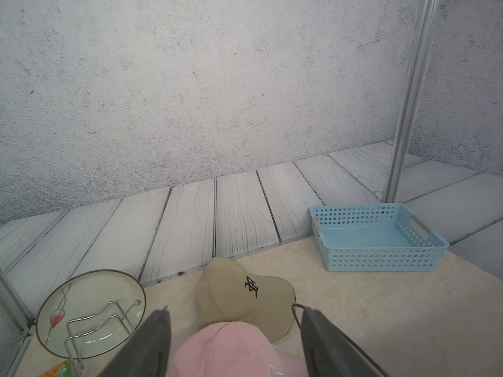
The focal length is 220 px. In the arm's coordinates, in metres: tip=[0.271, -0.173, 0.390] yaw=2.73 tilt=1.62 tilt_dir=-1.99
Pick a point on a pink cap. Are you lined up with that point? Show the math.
Pink cap: at (231, 349)
Where the gripper would land, going straight down: below the image
Gap right in the image ~ -0.012 m
Gap up in the image ~ 0.158 m
Image right, in the arm's axes = (cos(yaw), sin(yaw)) = (cos(2.73), sin(2.73)) = (-0.916, 0.400)
Image up, in the arm's axes = (-sin(yaw), cos(yaw)) = (-0.400, -0.916)
Move = gap right * image right + gap up * image up = -0.012 * (-0.916, 0.400) + 0.158 * (-0.400, -0.916) = (-0.052, -0.150) m
Goal = tip + move = (0.271, -0.173) + (-0.052, -0.150) = (0.219, -0.323) m
Length of the move = sqrt((-0.052)**2 + (-0.150)**2) = 0.159 m
Lined up (within 0.02 m)? 0.159 >= 0.02, so no
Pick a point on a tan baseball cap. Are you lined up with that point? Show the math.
Tan baseball cap: at (235, 295)
Where the gripper would land, going straight down: below the image
Gap right in the image ~ -0.003 m
Gap up in the image ~ 0.279 m
Image right, in the arm's axes = (cos(yaw), sin(yaw)) = (cos(2.73), sin(2.73)) = (-0.916, 0.400)
Image up, in the arm's axes = (-sin(yaw), cos(yaw)) = (-0.400, -0.916)
Move = gap right * image right + gap up * image up = -0.003 * (-0.916, 0.400) + 0.279 * (-0.400, -0.916) = (-0.109, -0.257) m
Goal = tip + move = (0.271, -0.173) + (-0.109, -0.257) = (0.162, -0.430) m
Length of the move = sqrt((-0.109)**2 + (-0.257)**2) = 0.279 m
Lined up (within 0.02 m)? 0.279 >= 0.02, so no
